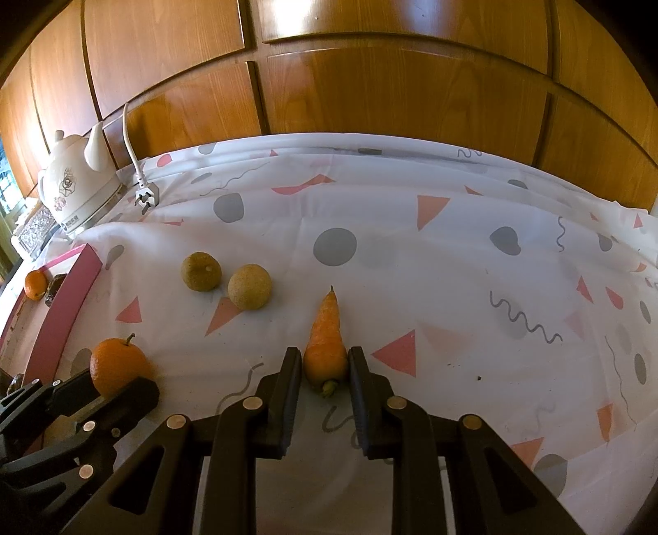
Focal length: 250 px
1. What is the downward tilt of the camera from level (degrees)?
48
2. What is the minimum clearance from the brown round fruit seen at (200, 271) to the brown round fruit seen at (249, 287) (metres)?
0.017
